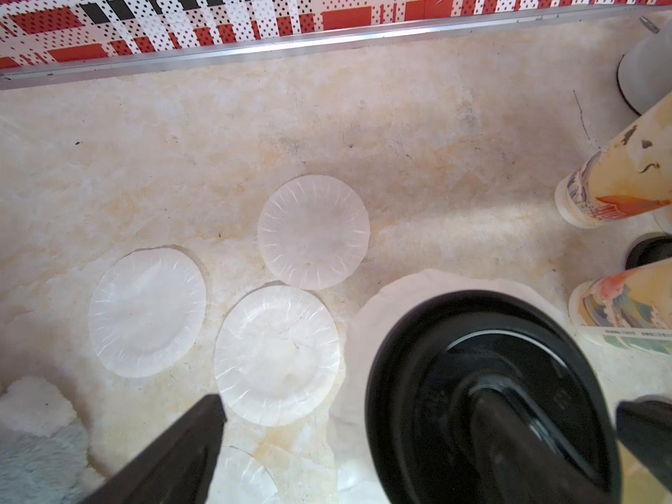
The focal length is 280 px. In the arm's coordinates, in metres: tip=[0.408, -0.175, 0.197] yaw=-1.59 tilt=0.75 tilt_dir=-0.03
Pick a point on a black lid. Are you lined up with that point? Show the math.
Black lid: pixel (424, 387)
Spot straight below the gripper: (344, 401)
Gap right in the picture ≈ 0.027 m
Gap up in the picture ≈ 0.007 m
Picture right, in the arm's axes = (cos(yaw), sin(yaw)) = (cos(-1.59), sin(-1.59)) = (-0.019, -1.000)
Picture up, in the arm's axes = (-sin(yaw), cos(yaw)) = (1.000, -0.019)
Move = gap right · picture right + gap up · picture up = 0.027 · (-0.019, -1.000) + 0.007 · (1.000, -0.019) = (0.006, -0.027) m
Goal = tip + move = (0.408, -0.175) + (0.006, -0.027) = (0.414, -0.202) m
Length of the move = √(0.006² + (-0.027)²) = 0.028 m
Lined up (within 0.02 m)? 0.028 ≥ 0.02, so no
